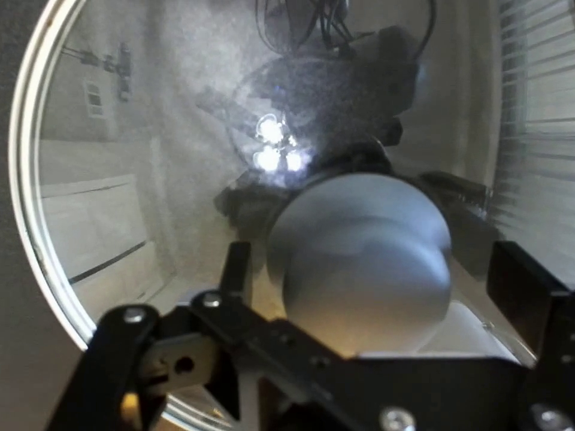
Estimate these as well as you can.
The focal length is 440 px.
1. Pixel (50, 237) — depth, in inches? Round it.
8
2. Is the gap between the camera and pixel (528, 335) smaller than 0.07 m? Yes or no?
no
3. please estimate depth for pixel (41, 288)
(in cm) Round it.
20
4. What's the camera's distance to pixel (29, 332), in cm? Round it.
22
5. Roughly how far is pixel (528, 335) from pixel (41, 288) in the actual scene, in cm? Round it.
19
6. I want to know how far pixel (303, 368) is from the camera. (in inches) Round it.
3
